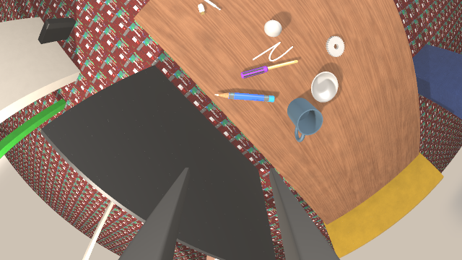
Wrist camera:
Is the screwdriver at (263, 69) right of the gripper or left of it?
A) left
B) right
B) right
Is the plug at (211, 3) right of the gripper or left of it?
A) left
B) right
A) left
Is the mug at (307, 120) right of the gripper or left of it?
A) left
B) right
B) right
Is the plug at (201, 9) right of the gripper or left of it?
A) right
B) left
B) left
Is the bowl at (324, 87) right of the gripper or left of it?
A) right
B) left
A) right
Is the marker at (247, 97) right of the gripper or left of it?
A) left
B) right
B) right
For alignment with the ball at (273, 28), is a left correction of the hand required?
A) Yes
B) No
B) No
